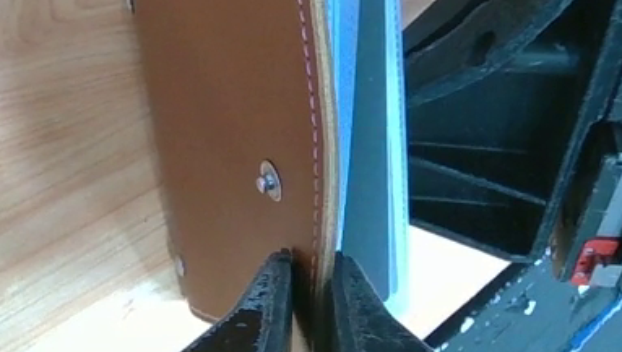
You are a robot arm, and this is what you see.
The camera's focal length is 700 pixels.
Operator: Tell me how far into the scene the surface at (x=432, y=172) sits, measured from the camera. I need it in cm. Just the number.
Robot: 18.6
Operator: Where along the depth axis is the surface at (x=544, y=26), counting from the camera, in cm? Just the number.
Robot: 13.5
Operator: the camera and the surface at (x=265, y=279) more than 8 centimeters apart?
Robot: yes
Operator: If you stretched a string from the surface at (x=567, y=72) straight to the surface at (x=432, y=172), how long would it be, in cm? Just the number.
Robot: 4.9
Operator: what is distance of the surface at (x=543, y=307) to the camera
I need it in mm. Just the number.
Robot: 326
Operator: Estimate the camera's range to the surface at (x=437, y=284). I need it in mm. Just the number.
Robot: 278
